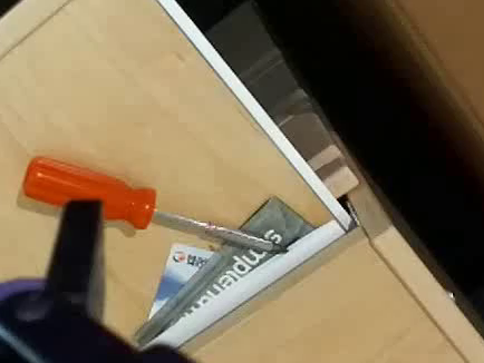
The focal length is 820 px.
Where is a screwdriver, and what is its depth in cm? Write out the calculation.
Pixel: (61, 183)
Endpoints: (25, 173), (279, 248)
Span in the image = sqrt((279 - 25)^2 + (248 - 173)^2) = 265 px
Physical span ≈ 18.5 cm
Distance from the camera = focal length * physical span / span in the image = 820 * 18.5 / 265 = 57.2 cm
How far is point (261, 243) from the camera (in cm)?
57.5
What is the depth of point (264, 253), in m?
0.583
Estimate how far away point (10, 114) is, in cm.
54.1
